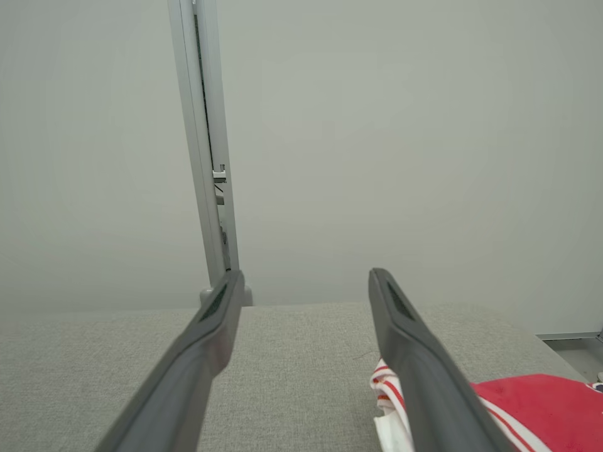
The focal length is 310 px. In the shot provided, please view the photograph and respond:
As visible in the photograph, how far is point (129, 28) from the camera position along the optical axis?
50.6 cm

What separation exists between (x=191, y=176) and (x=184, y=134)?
0.07m

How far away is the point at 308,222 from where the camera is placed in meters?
0.62

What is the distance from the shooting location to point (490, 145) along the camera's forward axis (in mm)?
577

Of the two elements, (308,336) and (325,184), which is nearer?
(308,336)

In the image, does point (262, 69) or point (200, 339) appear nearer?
point (200, 339)

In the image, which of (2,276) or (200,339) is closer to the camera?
(200,339)

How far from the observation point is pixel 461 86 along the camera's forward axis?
548 millimetres

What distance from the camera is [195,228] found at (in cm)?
61.4

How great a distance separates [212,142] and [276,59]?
17.7 cm

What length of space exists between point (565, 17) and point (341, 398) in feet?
2.27

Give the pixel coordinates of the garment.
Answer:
(560, 414)

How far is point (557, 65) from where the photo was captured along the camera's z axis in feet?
1.76

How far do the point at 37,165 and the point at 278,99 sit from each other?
45.1 centimetres

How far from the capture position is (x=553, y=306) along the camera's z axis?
2.247ft

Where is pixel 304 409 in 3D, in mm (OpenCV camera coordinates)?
(2, 152, 244)

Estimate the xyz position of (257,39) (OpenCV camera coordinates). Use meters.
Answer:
(-0.071, -0.303, 0.523)

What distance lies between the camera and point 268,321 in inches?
14.66
